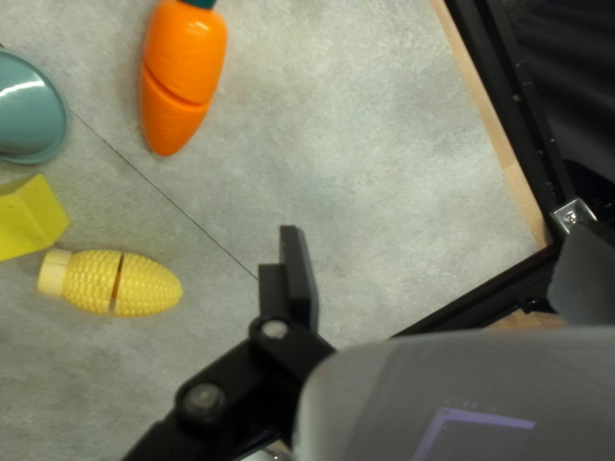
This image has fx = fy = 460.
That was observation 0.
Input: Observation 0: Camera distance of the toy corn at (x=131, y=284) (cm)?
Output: 24.3 cm
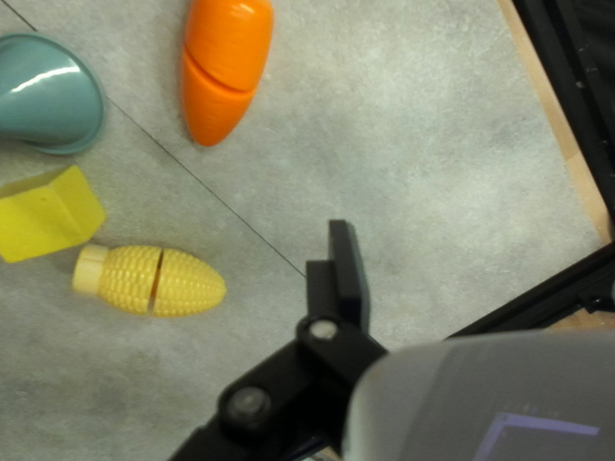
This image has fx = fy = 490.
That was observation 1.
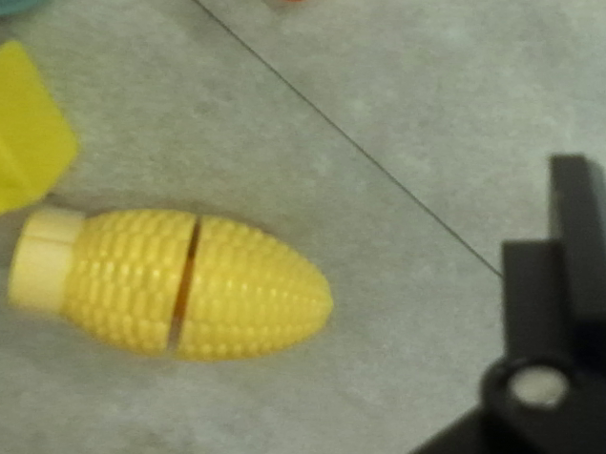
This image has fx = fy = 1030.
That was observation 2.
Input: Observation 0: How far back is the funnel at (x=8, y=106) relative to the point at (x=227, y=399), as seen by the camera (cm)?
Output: 9.3 cm
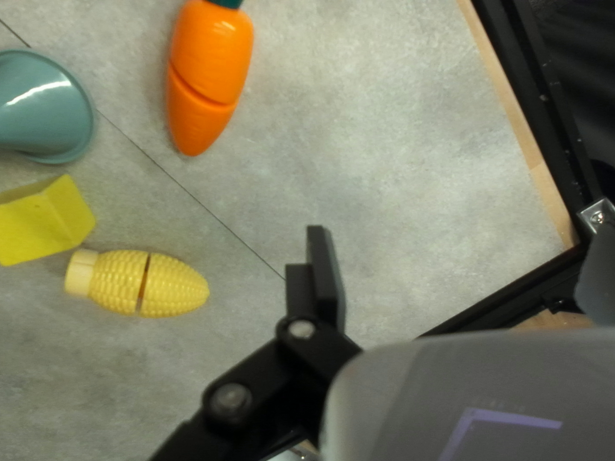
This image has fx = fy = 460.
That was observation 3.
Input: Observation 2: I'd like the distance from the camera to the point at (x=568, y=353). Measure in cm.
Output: 10.8 cm
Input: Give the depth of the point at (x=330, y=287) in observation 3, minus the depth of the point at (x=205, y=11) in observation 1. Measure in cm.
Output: -7.1 cm
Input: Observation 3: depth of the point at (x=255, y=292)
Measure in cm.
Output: 30.3 cm
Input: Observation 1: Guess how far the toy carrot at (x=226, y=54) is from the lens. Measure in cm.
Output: 18.9 cm
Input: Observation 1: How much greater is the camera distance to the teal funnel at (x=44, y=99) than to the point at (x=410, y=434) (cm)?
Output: 13.1 cm
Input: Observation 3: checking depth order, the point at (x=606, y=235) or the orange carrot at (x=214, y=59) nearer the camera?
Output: the point at (x=606, y=235)
